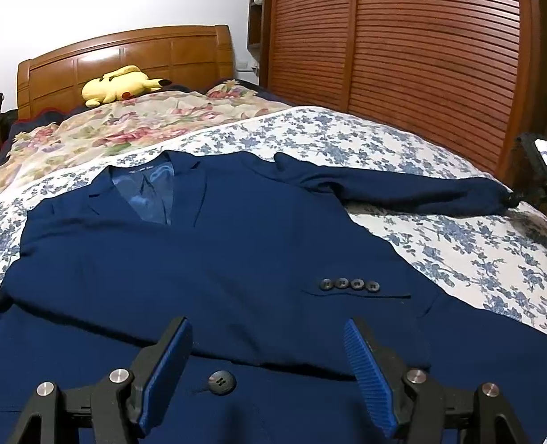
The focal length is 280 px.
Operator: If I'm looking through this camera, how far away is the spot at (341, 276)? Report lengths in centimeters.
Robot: The spot at (341, 276) sits about 25.7 cm away.
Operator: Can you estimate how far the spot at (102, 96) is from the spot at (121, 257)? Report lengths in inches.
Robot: That's roughly 58.3 in.
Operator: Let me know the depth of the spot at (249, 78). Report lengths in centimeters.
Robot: 195.8 cm.
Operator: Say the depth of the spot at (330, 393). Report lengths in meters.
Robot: 0.162 m.
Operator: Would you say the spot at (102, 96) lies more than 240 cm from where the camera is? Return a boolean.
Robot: False
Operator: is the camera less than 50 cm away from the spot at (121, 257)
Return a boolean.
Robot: True
